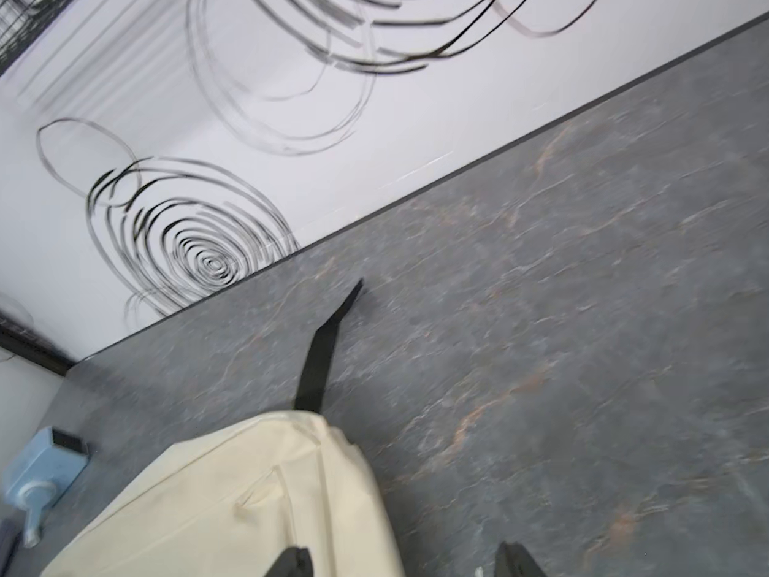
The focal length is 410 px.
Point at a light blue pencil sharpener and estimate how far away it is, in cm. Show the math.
Location: (48, 466)
Edges: (9, 465), (59, 496)
Span in pixels = √((59 - 9)² + (496 - 465)²) = 59 px
True span ≈ 7.4 cm
Distance from the camera = focal length × true span / span in pixels = 410 × 7.4 / 59 = 51.4 cm
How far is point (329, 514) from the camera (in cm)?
25.7
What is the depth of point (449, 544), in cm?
26.5
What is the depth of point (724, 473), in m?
0.215
